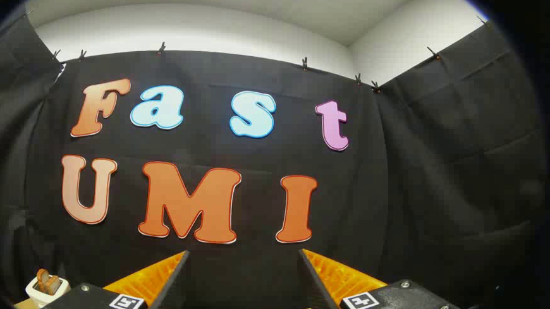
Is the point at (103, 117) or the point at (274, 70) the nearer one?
the point at (103, 117)

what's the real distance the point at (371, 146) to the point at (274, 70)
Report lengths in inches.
23.2 inches

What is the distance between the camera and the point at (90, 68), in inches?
23.3 inches

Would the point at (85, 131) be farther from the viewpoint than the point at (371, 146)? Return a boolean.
false

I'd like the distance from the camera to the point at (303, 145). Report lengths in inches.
31.7 inches

